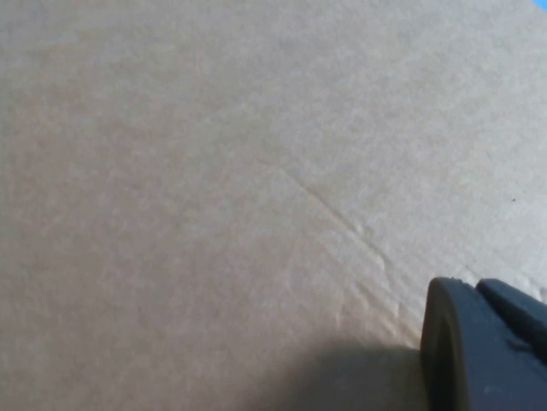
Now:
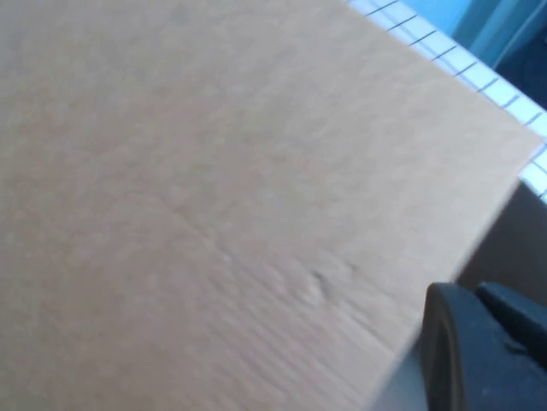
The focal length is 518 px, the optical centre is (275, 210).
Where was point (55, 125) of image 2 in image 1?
[151, 68]
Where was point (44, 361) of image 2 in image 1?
[130, 387]
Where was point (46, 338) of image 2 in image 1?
[134, 353]
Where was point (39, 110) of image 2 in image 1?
[132, 49]
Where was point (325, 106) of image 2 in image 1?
[486, 77]
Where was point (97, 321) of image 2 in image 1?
[204, 334]
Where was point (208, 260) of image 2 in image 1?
[351, 262]
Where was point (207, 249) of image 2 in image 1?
[349, 246]
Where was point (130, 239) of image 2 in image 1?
[247, 223]
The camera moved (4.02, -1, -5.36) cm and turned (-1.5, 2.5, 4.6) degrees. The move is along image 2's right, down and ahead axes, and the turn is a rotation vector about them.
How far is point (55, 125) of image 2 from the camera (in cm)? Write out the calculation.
Match in image 1: (151, 68)
Lens distortion: small
Corrected for the turn = (151, 68) rotated by (1.5, -2.5, -4.6) degrees = (114, 63)
Disparity in y = 63 - 125 = -62 px
Pixels from centre = 63 - 210 = -147 px
Depth = (focal length × move down - pixels from centre × move ahead) / disparity = (518 × (-1) - (-147) × (-5.36)) / (-62) = (-518 - 787.92) / (-62) = -1305.92 / (-62) = 21.1 cm
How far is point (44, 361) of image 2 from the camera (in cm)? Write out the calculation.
Match in image 1: (130, 387)
Lens distortion: small
Corrected for the turn = (130, 387) rotated by (1.5, -2.5, -4.6) degrees = (121, 386)
Disparity in x = 121 - 44 = 77 px
Pixels from centre = 121 - 275 = -154 px
Depth = (focal length × move right - pixels from centre × move ahead) / disparity = (518 × 4.02 - (-154) × (-5.36)) / 77 = (2082.36 - 825.44) / 77 = 1256.92 / 77 = 16.3 cm
